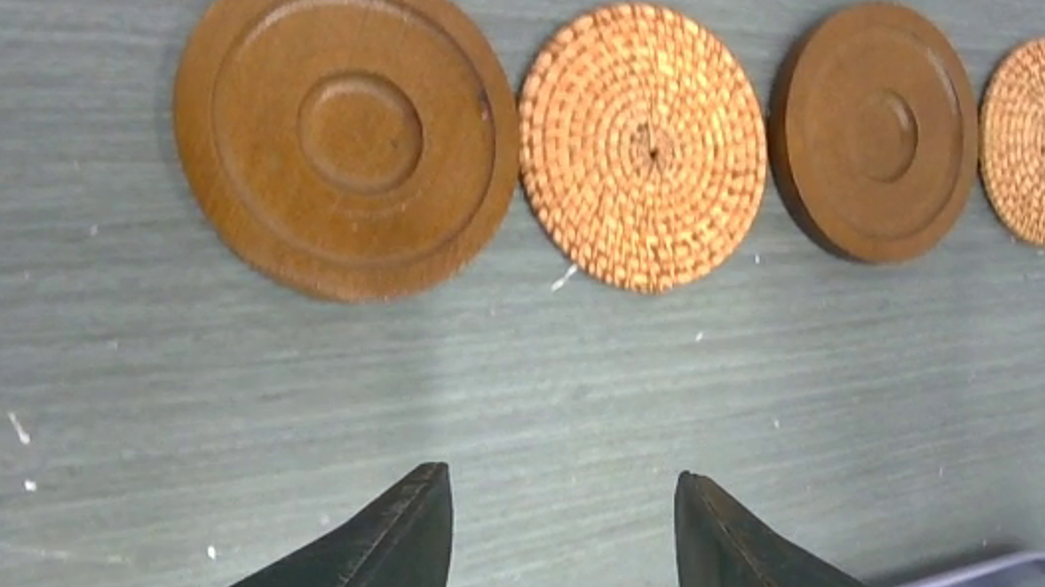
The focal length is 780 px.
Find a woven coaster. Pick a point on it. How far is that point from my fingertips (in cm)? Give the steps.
Where the fingertips would meet: at (560, 483), depth ≈ 14.9 cm
Woven coaster: at (639, 112), depth ≈ 29.2 cm
Forward = object depth − fingertip depth = 29.2 − 14.9 = 14.3 cm
Right of the fingertips ≈ 2.8 cm
Down from the fingertips ≈ -12.3 cm
Straight-line distance = √(forward² + right² + down²) = √(14.3² + 2.8² + (-12.3)²) = 19.1 cm
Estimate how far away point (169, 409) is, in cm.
24.4
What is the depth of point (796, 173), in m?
0.314
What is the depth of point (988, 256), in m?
0.375
